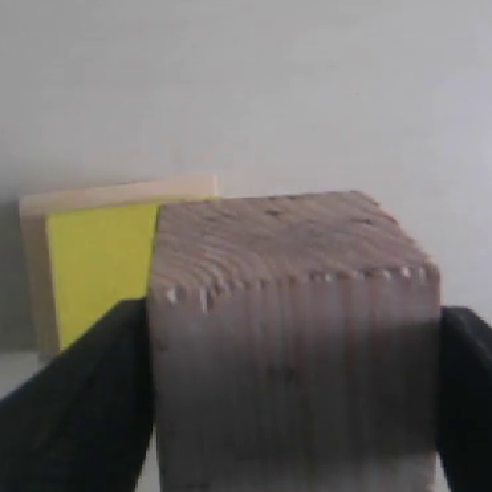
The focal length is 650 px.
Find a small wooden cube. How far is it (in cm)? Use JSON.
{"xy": [292, 305], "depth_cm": 10.1}
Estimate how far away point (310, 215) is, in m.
0.13
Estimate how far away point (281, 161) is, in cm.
37.9
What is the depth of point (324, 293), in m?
0.10
